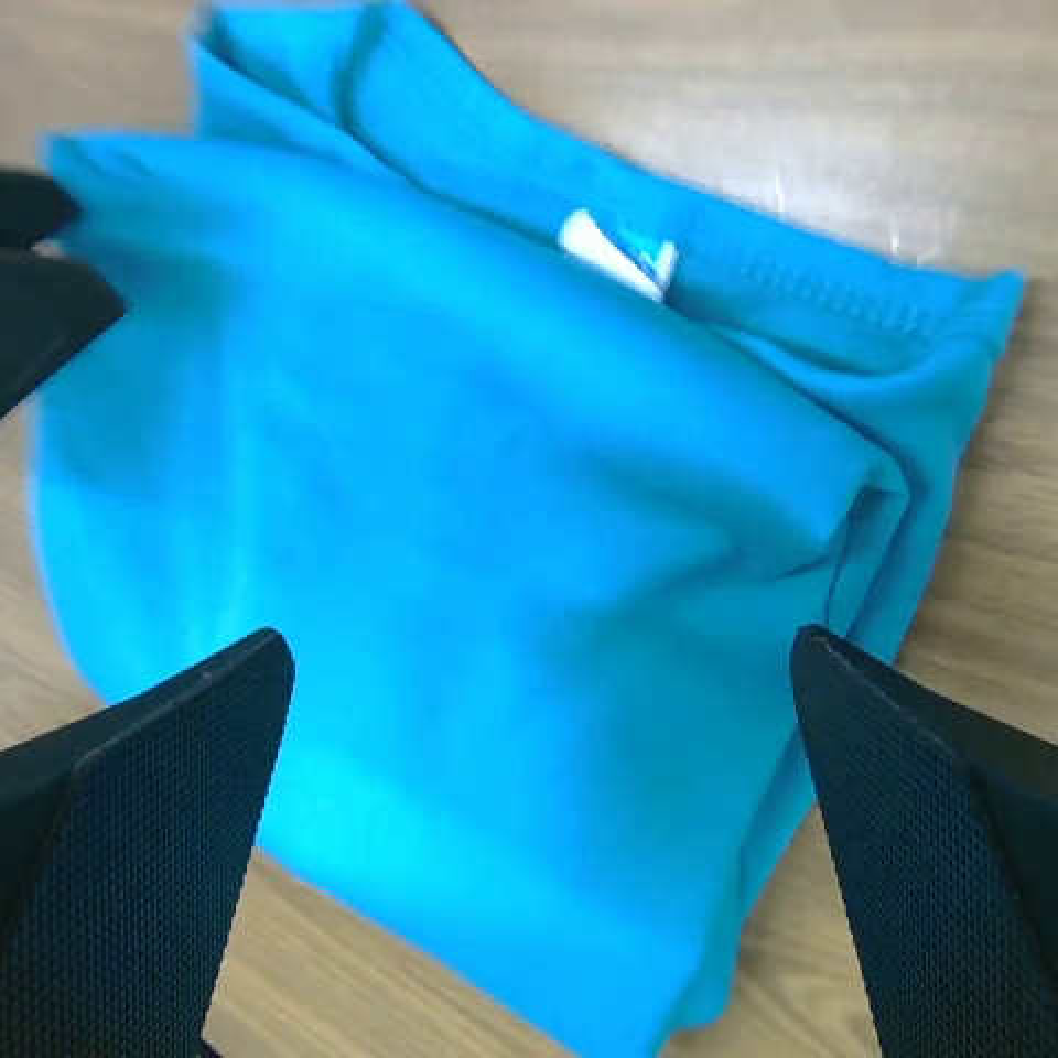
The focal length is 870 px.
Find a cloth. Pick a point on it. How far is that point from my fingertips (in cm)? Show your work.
Where the fingertips would meet: pixel (534, 648), depth: about 14.9 cm
Cloth: pixel (536, 508), depth: about 18.3 cm
Forward = object depth - fingertip depth = 18.3 - 14.9 = 3.4 cm
Right of the fingertips: about -0.1 cm
Down from the fingertips: about -2.5 cm
Total distance = sqrt(forward^2 + right^2 + down^2) = sqrt(3.4^2 + (-0.1)^2 + (-2.5)^2) = 4.2 cm
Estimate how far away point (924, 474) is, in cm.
15.2
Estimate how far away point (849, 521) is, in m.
0.156
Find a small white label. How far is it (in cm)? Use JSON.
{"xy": [640, 263], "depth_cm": 17.8}
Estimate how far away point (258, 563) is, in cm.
22.3
